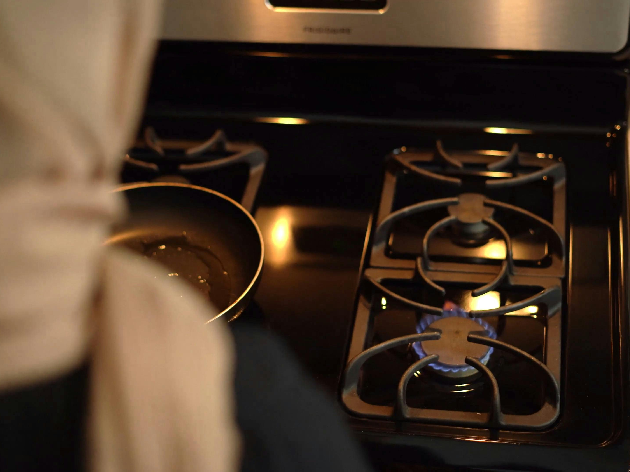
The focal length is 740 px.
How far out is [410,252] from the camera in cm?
69

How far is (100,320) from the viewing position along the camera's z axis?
23 centimetres

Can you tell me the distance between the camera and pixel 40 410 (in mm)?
217

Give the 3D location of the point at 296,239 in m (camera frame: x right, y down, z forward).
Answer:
(-0.02, 0.00, 0.71)

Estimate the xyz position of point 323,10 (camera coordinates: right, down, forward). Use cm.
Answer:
(1, -24, 79)

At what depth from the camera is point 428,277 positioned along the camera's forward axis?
0.64 metres

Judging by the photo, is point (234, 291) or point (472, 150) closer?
point (234, 291)

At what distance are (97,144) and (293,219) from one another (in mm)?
540

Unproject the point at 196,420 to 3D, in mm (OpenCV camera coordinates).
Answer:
(-38, 59, 235)

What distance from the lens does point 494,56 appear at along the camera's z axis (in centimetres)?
79

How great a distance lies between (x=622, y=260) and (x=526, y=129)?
23cm

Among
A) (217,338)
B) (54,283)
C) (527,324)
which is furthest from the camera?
(527,324)

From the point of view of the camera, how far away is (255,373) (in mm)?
318

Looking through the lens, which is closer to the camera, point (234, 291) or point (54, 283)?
point (54, 283)

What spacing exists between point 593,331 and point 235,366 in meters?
0.37

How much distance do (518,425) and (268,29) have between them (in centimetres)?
50

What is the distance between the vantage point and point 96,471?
219mm

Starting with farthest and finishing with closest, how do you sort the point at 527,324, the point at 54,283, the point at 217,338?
the point at 527,324 > the point at 217,338 > the point at 54,283

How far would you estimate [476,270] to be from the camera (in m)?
0.65

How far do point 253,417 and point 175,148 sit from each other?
589 mm

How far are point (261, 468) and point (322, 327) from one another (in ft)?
1.12

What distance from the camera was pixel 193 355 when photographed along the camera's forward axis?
9.5 inches

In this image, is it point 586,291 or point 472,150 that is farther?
point 472,150
